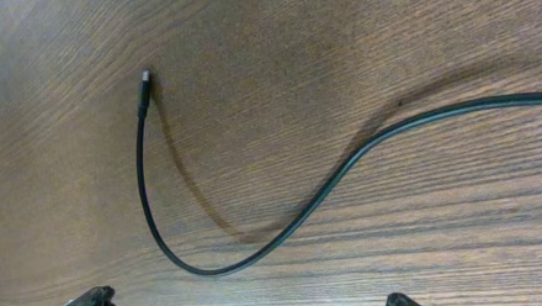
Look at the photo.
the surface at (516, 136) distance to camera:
6.4 inches
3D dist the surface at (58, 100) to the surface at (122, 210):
4.8 inches
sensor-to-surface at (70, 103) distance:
13.6 inches
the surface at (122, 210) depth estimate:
13.0 inches
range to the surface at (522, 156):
6.4 inches
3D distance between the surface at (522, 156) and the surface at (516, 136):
0.3 inches
